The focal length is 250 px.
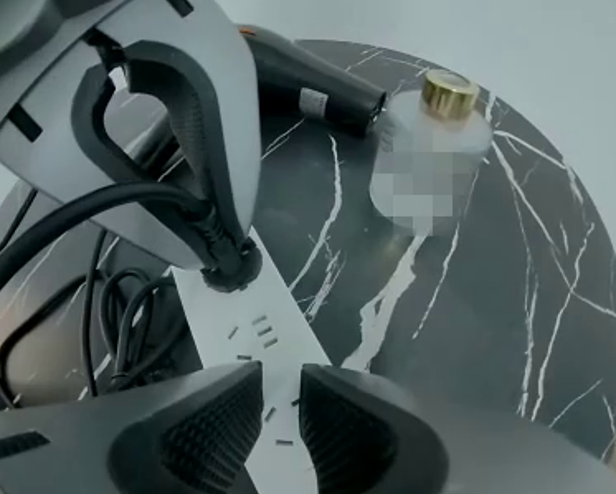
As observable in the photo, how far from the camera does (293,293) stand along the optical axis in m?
0.153

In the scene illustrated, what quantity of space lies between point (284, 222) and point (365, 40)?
430 mm

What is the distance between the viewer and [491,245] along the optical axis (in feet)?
0.547

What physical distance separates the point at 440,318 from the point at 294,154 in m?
0.175

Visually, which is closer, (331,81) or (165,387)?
(165,387)

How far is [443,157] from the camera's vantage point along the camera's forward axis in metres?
0.118

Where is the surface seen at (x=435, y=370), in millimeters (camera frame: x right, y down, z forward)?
(73, 71, 128)

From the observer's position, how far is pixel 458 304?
0.146m

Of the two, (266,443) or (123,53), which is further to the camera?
(266,443)

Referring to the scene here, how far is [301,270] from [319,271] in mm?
12

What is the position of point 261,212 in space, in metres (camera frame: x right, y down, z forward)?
(-0.035, -0.026, 0.185)

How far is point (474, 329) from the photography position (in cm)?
13.8

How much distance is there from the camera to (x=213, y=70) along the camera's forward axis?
7.3 centimetres

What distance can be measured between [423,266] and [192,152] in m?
0.153

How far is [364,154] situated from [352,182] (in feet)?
0.127

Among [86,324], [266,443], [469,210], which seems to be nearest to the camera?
[266,443]

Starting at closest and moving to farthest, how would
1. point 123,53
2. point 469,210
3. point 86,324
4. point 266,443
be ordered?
point 123,53, point 266,443, point 86,324, point 469,210

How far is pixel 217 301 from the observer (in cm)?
13.2

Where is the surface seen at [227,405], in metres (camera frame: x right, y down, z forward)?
(-0.028, 0.056, 0.076)

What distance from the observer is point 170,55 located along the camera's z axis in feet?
0.204

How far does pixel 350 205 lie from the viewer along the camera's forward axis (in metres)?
0.186

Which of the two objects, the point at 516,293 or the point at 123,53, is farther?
the point at 516,293

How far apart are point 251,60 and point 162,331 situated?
155mm
